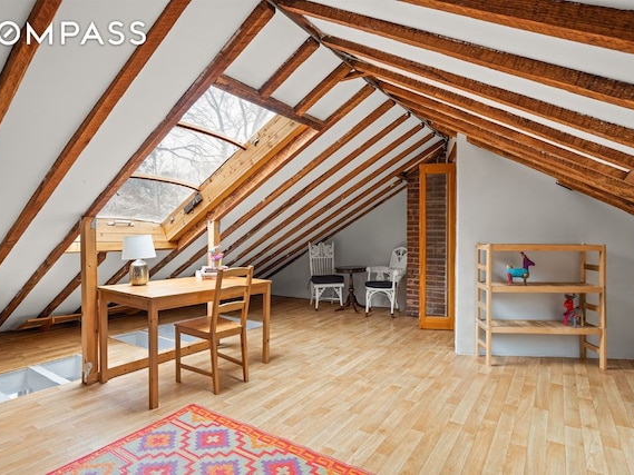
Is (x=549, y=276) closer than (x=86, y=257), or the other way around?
(x=86, y=257)

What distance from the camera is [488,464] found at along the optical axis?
2081 millimetres

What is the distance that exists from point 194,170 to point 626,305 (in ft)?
14.5

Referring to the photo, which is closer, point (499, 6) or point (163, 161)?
point (499, 6)

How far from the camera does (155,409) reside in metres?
2.63

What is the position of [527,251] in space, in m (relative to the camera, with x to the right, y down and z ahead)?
(2.12, 0.15, 3.97)

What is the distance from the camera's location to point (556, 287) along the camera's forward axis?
11.6 ft

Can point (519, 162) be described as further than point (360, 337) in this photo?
No

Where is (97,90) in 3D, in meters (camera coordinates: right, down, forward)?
(-1.24, -0.83, 2.14)

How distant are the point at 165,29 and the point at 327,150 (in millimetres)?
2309

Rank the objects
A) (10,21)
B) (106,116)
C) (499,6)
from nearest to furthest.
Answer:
(499,6)
(10,21)
(106,116)

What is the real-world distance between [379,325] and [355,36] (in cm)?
381

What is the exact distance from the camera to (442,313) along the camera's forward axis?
16.1ft

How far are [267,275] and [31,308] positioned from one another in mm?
3889

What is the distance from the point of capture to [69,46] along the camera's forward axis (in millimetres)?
1821

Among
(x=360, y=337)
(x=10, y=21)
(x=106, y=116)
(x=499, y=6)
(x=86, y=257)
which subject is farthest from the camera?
(x=360, y=337)

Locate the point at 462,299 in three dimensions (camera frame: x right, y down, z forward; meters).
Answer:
(1.49, 0.64, 4.01)

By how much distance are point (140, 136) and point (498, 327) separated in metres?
3.44

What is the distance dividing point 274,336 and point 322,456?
2509 mm

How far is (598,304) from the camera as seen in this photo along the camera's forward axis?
3670 millimetres

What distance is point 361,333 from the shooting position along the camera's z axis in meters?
4.74

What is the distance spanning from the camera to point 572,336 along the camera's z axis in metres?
3.85

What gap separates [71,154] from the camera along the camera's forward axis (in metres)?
2.38
